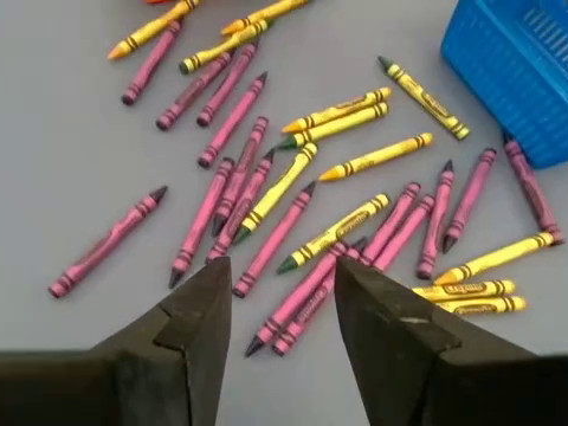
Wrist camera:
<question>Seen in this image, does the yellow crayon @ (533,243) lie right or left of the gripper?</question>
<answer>Right.</answer>
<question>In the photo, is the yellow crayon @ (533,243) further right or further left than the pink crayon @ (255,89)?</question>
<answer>Right.</answer>
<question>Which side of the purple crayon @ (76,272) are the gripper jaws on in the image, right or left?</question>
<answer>Right.</answer>
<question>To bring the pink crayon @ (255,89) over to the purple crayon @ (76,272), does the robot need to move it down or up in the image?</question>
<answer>Down.</answer>
